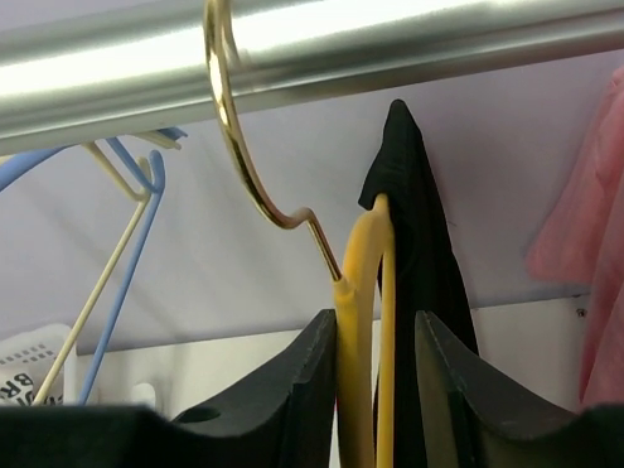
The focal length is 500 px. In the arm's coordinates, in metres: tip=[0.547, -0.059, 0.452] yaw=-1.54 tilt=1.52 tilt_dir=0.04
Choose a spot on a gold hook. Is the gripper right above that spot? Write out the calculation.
Gold hook: pixel (218, 38)
Going straight down, the gripper lands at: (376, 319)
Gap right in the picture ≈ -0.007 m
Gap up in the picture ≈ -0.003 m
Picture right, in the arm's axes = (cos(yaw), sin(yaw)) = (cos(-1.54), sin(-1.54)) = (0.031, -1.000)
Picture up, in the arm's axes = (-sin(yaw), cos(yaw)) = (1.000, 0.031)
Move = gap right * picture right + gap up * picture up = -0.007 * (0.031, -1.000) + (-0.003) * (1.000, 0.031) = (-0.003, 0.007) m
New position = tip + move = (0.547, -0.059) + (-0.003, 0.007) = (0.544, -0.052) m
Length of the move = sqrt((-0.003)^2 + 0.007^2) = 0.008 m
Lined up (within 0.02 m)? 0.008 < 0.02, so yes
